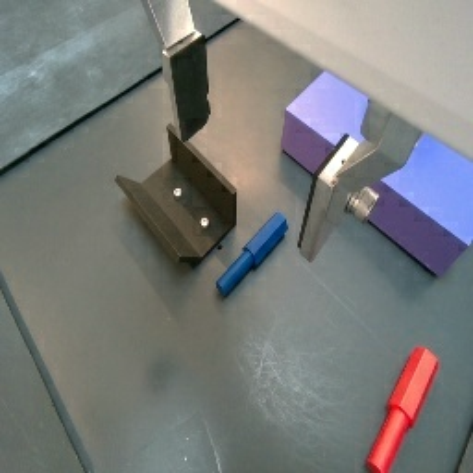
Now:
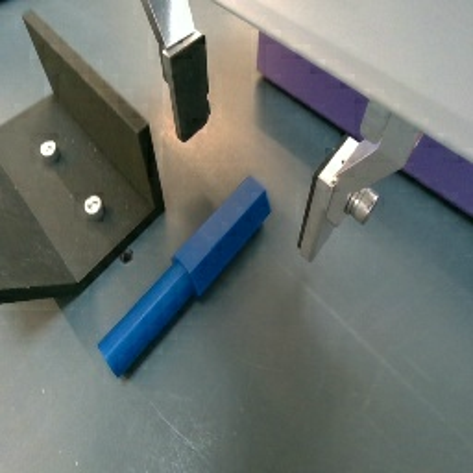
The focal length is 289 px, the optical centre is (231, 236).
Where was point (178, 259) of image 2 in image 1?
[247, 248]
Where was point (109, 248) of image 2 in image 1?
[213, 242]
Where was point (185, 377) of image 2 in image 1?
[250, 298]
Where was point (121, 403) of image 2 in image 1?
[224, 307]
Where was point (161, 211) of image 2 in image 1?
[234, 226]
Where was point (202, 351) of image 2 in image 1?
[257, 289]
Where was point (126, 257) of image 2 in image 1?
[219, 247]
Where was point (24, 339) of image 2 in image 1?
[179, 280]
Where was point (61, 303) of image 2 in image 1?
[193, 266]
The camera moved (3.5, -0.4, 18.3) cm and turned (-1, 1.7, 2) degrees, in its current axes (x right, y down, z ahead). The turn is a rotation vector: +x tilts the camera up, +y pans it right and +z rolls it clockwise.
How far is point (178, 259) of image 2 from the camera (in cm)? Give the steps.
In image 1: (247, 248)
Lens distortion: small, but non-square pixels can throw off triangulation
Depth by eye ≈ 13.8 cm
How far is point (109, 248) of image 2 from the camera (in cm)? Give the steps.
In image 1: (213, 242)
Lens distortion: small
Without the rotation = (213, 242) rotated by (1, -1.7, -2) degrees = (205, 238)
Shift in x = 205 − 109 = 96 px
Pixels from centre = 205 − 231 = -26 px
Depth = (focal length × move right − pixels from centre × move ahead) / shift = (289 × 3.5 − (-26) × 18.3) / 96 = (1011.5 − (-475.8)) / 96 = 1487.3 / 96 = 15.5 cm
